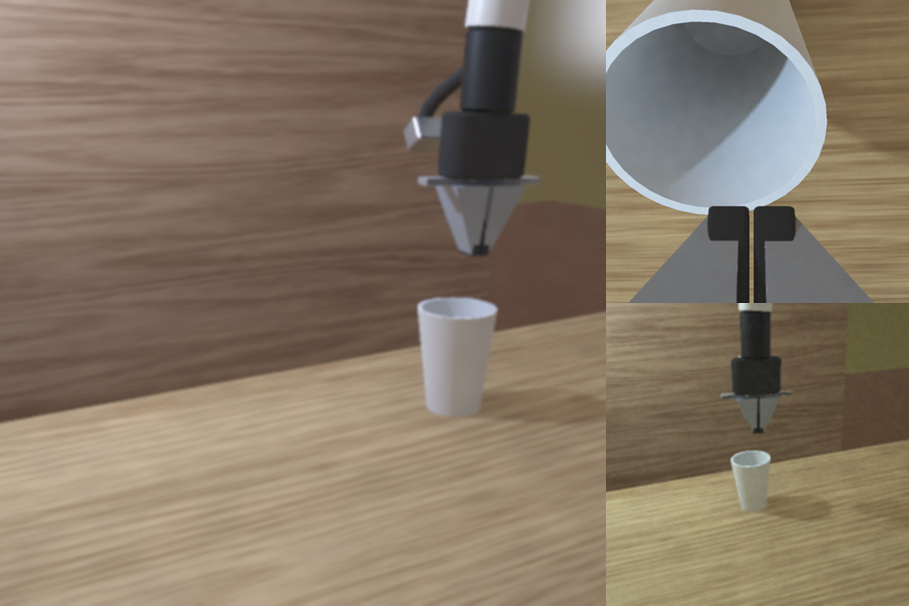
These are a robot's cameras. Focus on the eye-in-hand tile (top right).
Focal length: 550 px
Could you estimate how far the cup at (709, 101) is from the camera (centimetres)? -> 21.1 cm
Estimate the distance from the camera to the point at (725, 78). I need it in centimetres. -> 22.4 cm
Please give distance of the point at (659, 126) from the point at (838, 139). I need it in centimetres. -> 10.5 cm
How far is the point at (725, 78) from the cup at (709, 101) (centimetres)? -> 1.7 cm
